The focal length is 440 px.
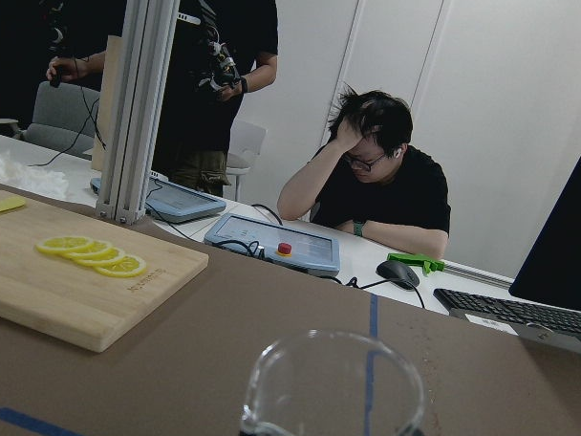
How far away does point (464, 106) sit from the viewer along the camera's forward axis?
233.1cm

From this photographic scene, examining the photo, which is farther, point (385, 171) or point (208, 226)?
point (385, 171)

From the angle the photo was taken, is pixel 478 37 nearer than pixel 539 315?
No

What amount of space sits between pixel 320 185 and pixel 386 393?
113.5cm

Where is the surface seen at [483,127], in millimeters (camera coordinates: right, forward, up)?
(1024, 2340, 481)

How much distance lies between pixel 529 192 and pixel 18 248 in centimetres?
246.1

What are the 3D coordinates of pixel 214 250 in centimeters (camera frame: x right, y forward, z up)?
(-11.3, 66.0, -4.8)

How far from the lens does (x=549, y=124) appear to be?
228.5 centimetres

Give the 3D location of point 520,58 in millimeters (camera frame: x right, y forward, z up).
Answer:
(1177, 2243, 815)

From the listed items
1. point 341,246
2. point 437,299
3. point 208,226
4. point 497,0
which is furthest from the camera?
point 497,0

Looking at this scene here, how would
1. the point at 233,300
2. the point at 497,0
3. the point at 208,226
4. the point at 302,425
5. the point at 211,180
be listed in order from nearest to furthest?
the point at 302,425
the point at 233,300
the point at 208,226
the point at 211,180
the point at 497,0

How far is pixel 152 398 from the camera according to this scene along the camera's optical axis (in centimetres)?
34.4

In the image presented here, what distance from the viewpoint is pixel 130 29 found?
59.9 cm

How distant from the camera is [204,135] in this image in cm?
163.0

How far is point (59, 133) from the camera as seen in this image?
243.6 cm

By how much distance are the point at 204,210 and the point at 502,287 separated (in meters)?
0.810

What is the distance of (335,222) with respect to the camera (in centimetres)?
138.4

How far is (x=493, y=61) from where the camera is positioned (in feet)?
7.429

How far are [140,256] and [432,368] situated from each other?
362 mm

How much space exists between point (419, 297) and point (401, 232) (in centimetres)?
35.5

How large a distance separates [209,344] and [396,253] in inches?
32.61

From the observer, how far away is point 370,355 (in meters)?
0.176

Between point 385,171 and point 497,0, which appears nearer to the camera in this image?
point 385,171
